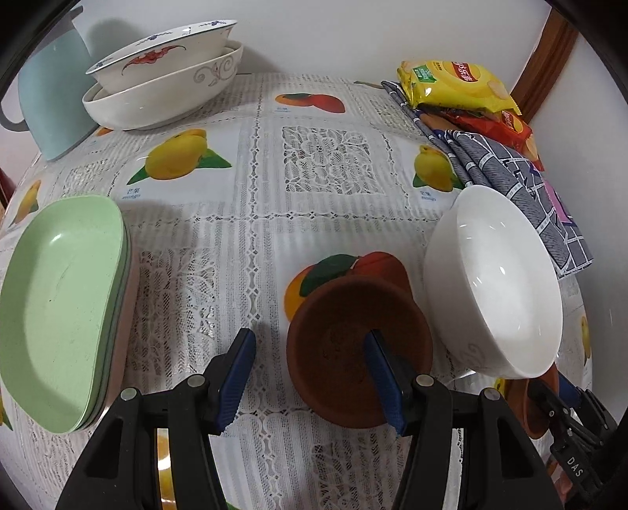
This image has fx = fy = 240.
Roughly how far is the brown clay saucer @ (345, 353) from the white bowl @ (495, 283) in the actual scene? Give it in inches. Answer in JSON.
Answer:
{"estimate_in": 5.1}
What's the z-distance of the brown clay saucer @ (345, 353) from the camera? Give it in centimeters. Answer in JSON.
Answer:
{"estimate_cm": 11.5}
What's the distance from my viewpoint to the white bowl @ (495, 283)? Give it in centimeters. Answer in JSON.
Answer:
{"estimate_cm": 14.3}
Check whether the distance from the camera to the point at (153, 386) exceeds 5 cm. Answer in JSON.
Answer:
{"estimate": true}
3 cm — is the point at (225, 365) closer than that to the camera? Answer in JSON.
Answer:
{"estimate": false}
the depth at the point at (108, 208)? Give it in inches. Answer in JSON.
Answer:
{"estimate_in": 3.8}
